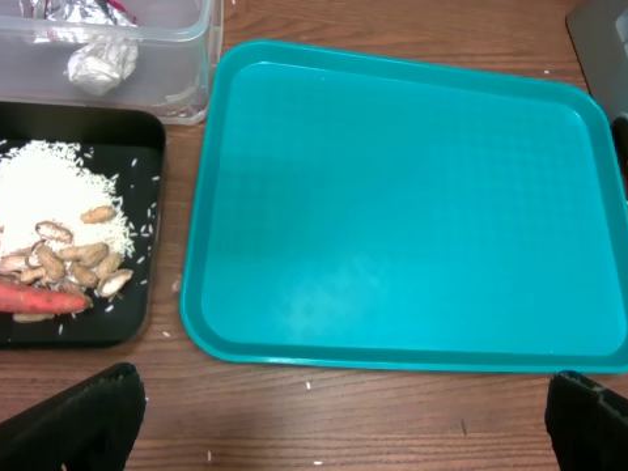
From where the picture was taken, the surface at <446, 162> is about 40.9 cm away.
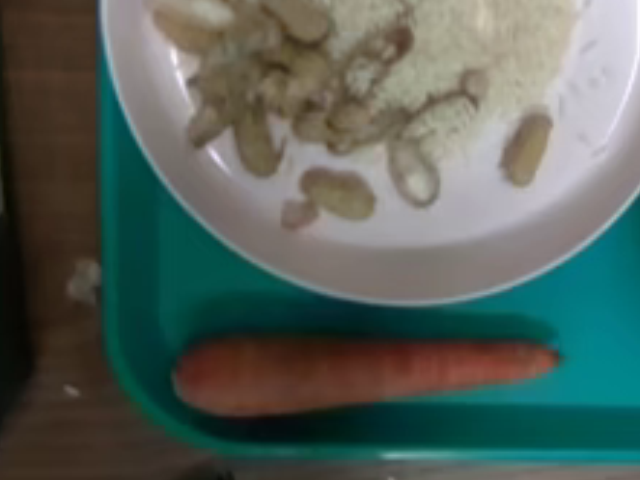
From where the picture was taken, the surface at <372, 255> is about 32.6 cm away.
